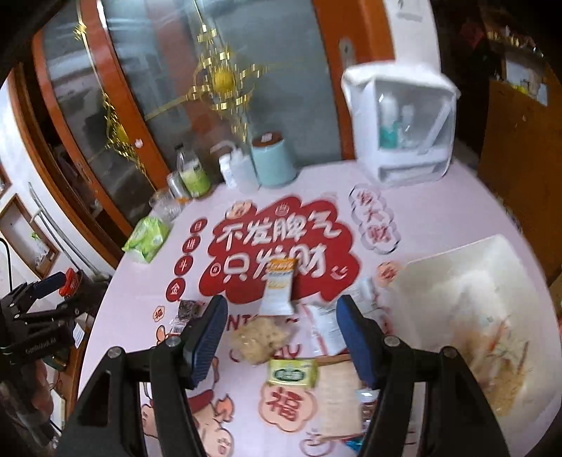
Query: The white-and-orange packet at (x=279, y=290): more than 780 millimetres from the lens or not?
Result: no
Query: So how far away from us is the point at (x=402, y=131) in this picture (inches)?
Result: 15.3 inches
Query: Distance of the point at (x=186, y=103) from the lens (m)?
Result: 0.503 metres
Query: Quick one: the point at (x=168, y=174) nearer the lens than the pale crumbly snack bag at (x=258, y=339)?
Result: no
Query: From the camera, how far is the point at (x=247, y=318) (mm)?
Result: 346 millimetres
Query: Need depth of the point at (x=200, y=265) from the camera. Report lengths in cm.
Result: 45.7 centimetres
